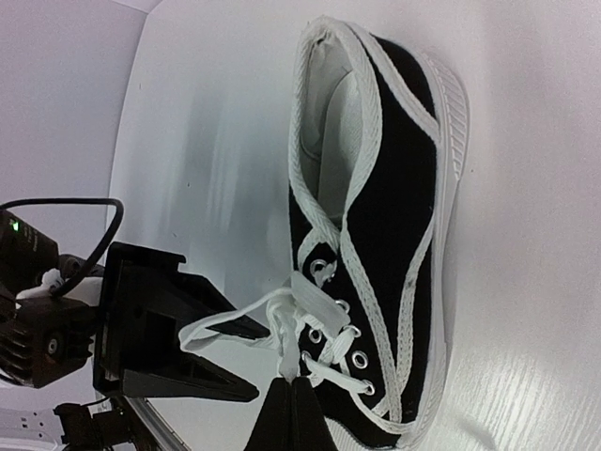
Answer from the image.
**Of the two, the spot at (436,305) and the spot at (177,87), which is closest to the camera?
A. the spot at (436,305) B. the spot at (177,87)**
A

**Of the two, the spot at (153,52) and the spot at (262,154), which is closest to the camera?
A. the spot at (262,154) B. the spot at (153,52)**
A

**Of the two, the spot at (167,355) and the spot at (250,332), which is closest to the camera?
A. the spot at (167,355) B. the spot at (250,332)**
B

